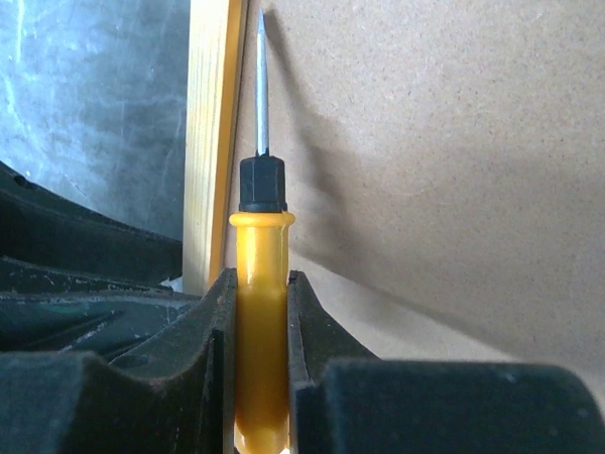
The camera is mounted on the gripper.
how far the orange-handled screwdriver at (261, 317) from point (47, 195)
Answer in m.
~0.114 metres
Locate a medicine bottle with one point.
Not found
